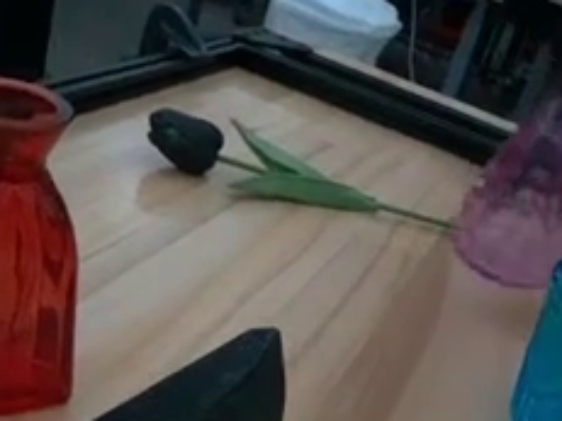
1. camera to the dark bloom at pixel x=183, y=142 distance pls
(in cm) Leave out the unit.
51.0
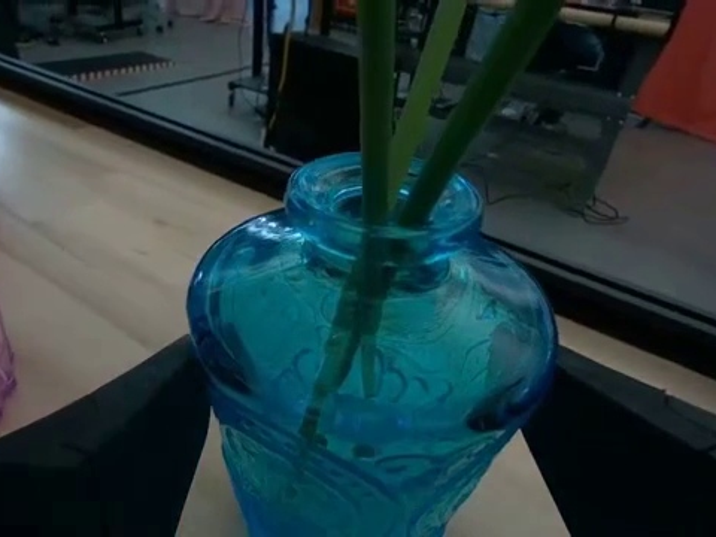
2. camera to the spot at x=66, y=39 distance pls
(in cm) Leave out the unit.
352.6
